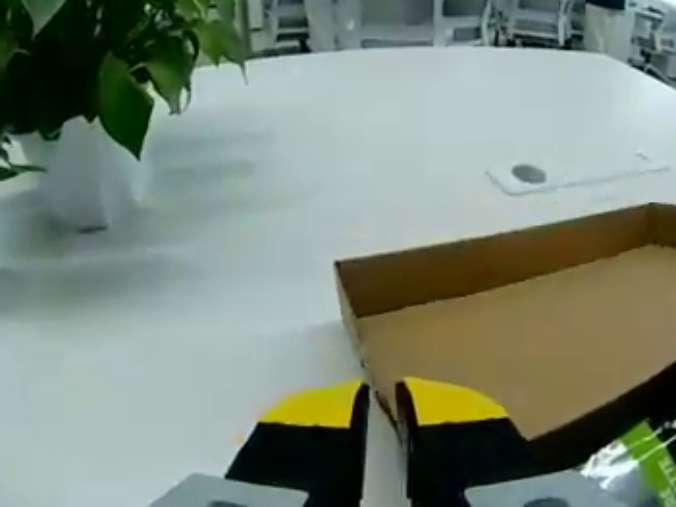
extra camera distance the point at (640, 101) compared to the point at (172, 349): 333 mm
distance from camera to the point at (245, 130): 536 mm
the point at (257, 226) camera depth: 375 mm
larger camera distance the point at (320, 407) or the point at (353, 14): the point at (353, 14)
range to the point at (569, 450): 143 mm
